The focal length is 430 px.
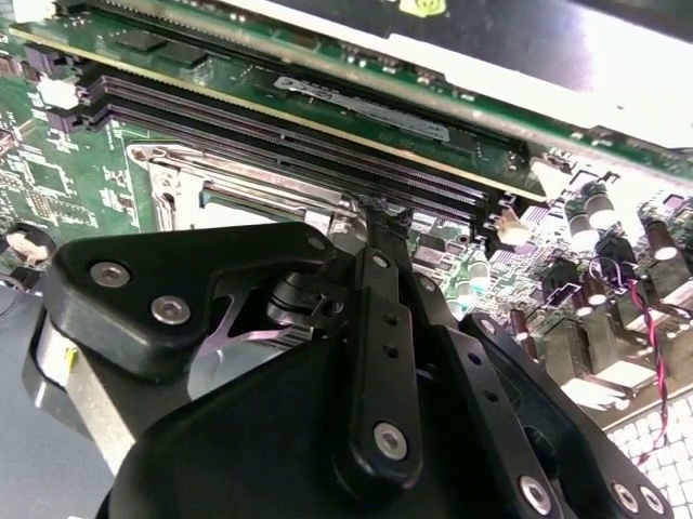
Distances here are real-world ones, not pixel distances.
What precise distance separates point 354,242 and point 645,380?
12.2cm

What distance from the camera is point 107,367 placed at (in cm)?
6.9

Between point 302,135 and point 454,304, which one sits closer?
point 302,135

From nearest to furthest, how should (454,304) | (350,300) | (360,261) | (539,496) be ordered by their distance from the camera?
(539,496) → (350,300) → (360,261) → (454,304)

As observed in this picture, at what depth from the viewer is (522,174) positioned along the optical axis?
0.11m

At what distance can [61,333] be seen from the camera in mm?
71

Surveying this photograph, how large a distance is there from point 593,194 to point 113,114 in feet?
0.53

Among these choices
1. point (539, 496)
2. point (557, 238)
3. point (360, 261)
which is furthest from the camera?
point (557, 238)

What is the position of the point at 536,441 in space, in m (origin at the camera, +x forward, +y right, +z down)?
(0.094, 0.042, 0.041)

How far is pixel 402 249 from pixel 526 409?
61mm

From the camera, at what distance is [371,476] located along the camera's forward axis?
0.187ft

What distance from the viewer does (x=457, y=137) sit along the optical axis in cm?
11.6

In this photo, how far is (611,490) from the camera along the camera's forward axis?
2.96 inches

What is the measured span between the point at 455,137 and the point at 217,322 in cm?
7.8

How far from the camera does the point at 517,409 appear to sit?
100 mm

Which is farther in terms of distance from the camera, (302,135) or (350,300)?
(302,135)

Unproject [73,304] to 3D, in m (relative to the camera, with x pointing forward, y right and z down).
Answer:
(0.067, -0.043, 0.007)

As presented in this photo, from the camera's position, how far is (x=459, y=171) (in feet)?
0.34

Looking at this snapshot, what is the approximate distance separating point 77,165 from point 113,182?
15 mm

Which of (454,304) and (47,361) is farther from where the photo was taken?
(454,304)

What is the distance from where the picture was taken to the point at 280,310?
0.359 ft

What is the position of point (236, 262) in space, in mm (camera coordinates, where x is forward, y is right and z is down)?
(90, -23, 1)

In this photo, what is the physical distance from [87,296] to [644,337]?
180 millimetres
